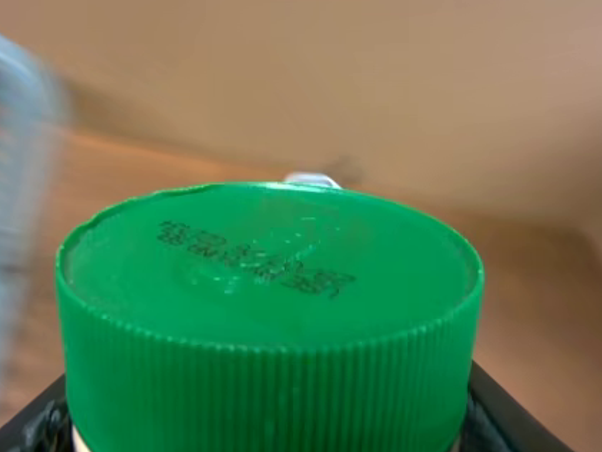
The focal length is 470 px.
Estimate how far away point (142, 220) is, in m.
0.08
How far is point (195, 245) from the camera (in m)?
0.07
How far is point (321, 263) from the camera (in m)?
0.07
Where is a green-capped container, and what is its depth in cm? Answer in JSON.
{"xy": [269, 309], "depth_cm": 5.7}
